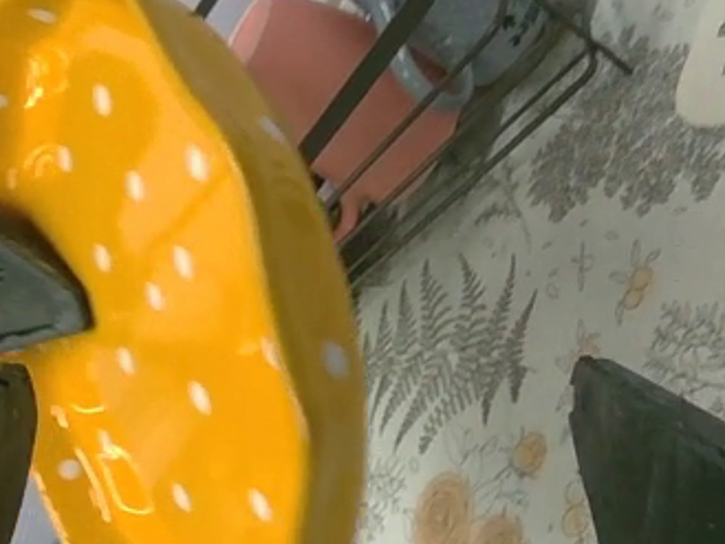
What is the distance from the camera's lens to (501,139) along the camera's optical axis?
473 mm

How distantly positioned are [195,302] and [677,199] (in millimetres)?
206

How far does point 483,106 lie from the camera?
1.504 ft

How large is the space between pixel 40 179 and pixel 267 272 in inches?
5.71

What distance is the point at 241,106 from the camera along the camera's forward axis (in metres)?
0.186

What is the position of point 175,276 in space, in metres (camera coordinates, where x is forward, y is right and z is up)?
(0.234, -0.047, -0.001)

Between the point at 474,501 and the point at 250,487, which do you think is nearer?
the point at 250,487

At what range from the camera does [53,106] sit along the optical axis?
0.268 m

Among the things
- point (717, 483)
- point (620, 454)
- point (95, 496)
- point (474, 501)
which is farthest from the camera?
point (474, 501)

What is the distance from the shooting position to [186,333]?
0.774 feet

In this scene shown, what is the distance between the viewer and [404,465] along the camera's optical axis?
450 mm

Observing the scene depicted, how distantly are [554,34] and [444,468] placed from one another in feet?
0.671

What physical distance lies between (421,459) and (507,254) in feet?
0.333

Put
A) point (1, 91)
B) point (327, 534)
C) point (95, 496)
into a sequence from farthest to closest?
point (95, 496)
point (1, 91)
point (327, 534)

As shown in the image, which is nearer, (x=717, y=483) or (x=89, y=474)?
(x=717, y=483)

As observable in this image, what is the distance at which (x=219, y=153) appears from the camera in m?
0.174

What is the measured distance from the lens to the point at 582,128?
0.421 m

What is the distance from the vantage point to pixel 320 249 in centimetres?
18.2

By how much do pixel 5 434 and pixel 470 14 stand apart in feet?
1.104

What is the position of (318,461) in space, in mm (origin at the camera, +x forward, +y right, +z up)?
(177, -8, -35)

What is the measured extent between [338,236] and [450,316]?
7.6 centimetres

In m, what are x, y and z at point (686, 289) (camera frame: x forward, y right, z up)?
(0.340, 0.113, -0.006)
